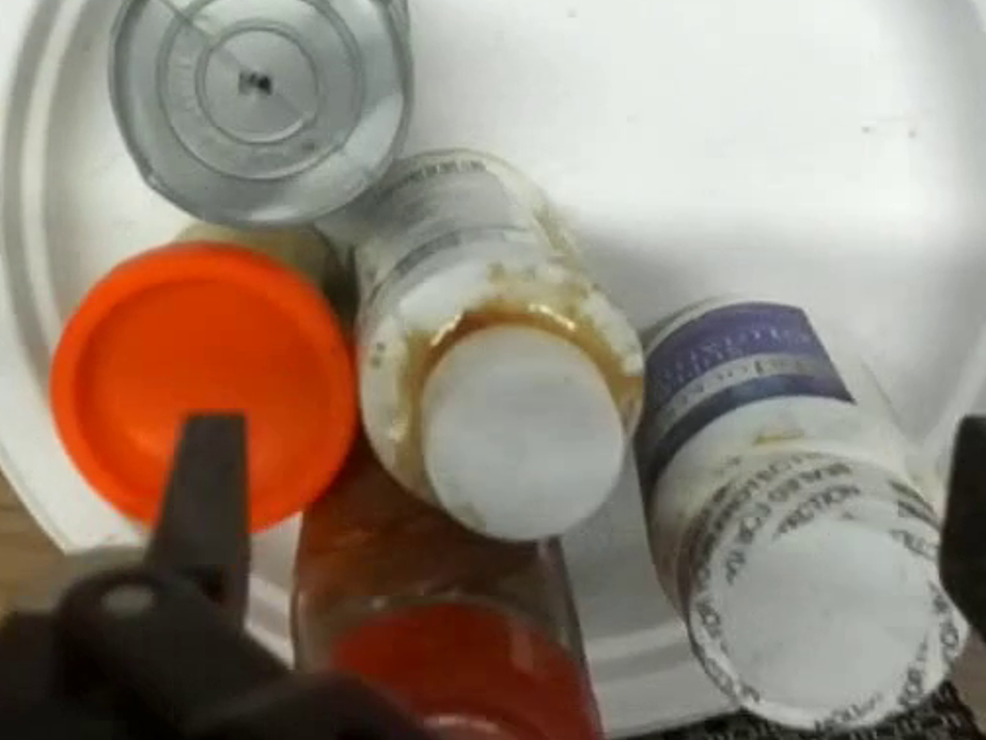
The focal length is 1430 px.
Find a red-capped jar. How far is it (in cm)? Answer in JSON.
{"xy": [448, 660], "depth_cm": 19.4}
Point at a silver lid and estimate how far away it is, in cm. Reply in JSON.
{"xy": [264, 77], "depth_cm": 20.6}
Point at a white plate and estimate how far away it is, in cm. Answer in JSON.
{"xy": [797, 14], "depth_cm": 26.1}
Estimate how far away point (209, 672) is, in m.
0.11
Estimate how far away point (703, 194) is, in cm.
27.3
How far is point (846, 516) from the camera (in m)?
0.20
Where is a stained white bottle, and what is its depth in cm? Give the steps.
Position in the image: (524, 426)
Endpoints: (363, 430), (586, 275)
Apparent size = √((586 - 363)² + (430 - 275)²) = 272 px
True size ≈ 3.8 cm
Distance from the camera = focal length × true size / apparent size = 1430 × 3.8 / 272 = 20.0 cm
